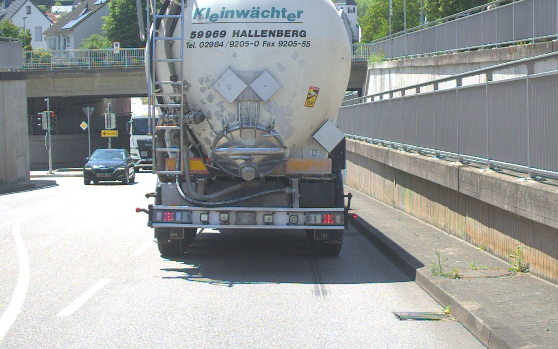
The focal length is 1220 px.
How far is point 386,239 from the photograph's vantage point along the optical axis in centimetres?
1904

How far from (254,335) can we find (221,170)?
15.8 feet

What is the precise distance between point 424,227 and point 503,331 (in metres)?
11.0

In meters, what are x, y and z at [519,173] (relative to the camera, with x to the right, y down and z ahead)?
(3.00, -0.01, 15.26)

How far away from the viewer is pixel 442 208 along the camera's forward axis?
67.4ft

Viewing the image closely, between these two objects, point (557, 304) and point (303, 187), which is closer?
point (557, 304)

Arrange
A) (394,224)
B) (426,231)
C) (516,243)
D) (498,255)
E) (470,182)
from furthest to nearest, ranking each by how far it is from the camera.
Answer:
(394,224)
(426,231)
(470,182)
(498,255)
(516,243)

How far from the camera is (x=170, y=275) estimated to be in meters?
14.6

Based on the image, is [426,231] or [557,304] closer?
[557,304]

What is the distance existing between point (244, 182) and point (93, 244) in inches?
124

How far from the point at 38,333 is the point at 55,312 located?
1.13 m

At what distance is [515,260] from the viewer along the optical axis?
1402 centimetres

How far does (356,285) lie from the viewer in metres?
13.6

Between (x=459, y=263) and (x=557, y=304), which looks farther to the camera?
(x=459, y=263)

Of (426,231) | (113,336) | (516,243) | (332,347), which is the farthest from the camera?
(426,231)

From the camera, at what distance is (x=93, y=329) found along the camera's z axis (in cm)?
1014

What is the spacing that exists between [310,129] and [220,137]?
3.51 feet

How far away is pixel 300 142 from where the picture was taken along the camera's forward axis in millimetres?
14434

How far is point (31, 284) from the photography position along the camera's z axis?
13347mm

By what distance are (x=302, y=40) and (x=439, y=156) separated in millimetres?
8152

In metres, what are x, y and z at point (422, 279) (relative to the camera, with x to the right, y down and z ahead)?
(1.64, 1.18, 13.94)

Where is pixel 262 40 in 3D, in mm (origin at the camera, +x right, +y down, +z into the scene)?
(-188, -1525, 14077)

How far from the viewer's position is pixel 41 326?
1027 cm
